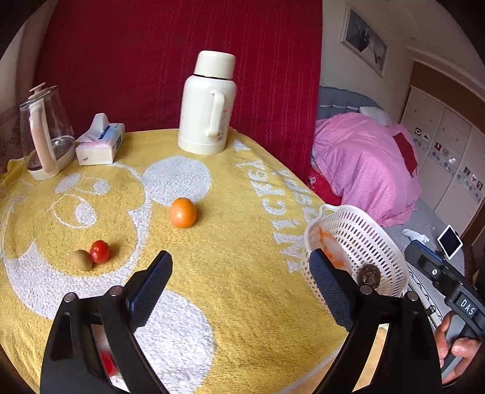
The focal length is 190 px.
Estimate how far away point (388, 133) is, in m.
1.153
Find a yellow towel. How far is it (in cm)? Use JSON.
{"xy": [238, 322], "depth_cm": 17.4}
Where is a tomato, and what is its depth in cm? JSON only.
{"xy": [100, 249], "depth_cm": 17.3}
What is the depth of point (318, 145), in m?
1.306
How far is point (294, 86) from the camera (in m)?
0.977
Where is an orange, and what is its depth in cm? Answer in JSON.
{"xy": [182, 214], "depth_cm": 24.4}
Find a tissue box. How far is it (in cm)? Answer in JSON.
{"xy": [100, 144], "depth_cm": 29.6}
